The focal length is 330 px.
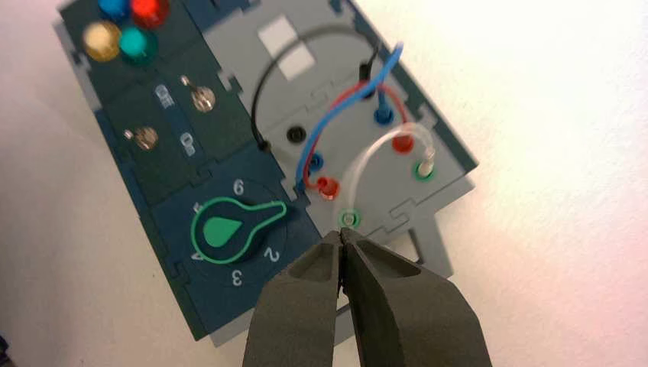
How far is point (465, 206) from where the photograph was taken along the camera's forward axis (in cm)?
28.0

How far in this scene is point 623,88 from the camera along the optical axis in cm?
26.0

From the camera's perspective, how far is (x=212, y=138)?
0.24 meters

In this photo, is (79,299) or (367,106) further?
(79,299)

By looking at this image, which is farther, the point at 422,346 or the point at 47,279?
the point at 47,279

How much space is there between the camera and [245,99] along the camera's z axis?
0.24 m

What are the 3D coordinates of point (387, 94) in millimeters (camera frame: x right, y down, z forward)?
(44, -60, 222)

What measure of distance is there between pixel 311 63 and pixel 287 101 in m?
0.03

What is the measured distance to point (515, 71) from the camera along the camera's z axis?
0.28 meters

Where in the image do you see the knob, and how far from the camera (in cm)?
(228, 231), 20.3 cm

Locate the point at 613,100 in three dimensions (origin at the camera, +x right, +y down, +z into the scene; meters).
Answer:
(0.236, -0.066, 0.260)

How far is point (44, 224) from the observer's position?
0.36 m

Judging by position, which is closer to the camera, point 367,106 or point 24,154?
point 367,106

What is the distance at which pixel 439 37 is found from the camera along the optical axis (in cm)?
29.9

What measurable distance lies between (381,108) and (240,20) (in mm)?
134

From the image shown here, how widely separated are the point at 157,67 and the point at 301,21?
12.0 centimetres

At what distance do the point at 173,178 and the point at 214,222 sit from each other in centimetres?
6.2

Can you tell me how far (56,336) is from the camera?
1.089ft
